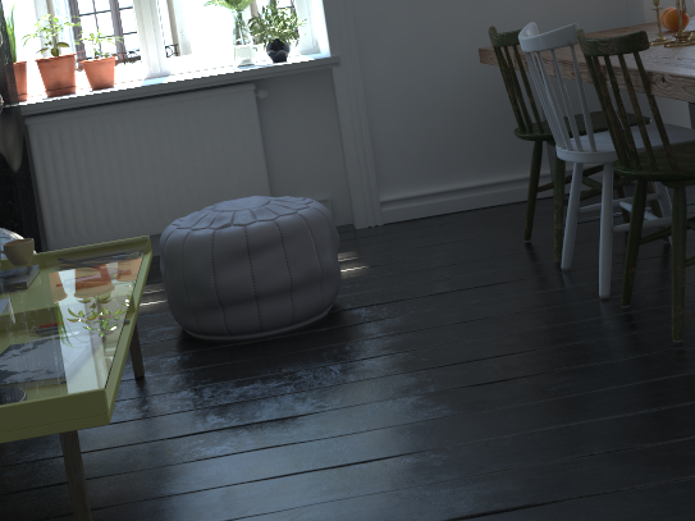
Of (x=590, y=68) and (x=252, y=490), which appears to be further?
(x=590, y=68)

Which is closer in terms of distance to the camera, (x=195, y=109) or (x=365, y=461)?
(x=365, y=461)

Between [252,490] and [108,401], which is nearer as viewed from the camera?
[108,401]

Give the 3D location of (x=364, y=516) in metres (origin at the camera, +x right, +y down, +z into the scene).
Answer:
(0.03, 0.50, 2.34)

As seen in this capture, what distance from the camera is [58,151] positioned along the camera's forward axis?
482 centimetres

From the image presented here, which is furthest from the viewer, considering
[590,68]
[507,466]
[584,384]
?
[590,68]

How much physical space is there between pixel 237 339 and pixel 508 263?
1.05m

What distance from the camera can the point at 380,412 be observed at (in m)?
2.87

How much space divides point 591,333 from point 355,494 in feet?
3.48

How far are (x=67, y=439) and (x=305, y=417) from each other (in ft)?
2.93

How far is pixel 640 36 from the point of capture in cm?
282

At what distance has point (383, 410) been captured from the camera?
2.88 m

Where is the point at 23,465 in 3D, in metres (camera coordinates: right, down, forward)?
(-0.80, 0.50, 2.86)

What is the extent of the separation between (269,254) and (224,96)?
1.48 metres

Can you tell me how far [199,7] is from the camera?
5.21 m

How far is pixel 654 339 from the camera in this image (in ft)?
10.2

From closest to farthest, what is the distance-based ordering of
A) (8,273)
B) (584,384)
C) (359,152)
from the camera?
1. (584,384)
2. (359,152)
3. (8,273)

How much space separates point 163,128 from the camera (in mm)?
4850

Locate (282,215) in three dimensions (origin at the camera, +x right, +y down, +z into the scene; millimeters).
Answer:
(-211, -145, 3651)

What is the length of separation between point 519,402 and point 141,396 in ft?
3.54

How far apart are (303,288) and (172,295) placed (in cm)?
44

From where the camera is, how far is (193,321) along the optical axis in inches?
145

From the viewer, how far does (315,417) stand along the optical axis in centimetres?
290
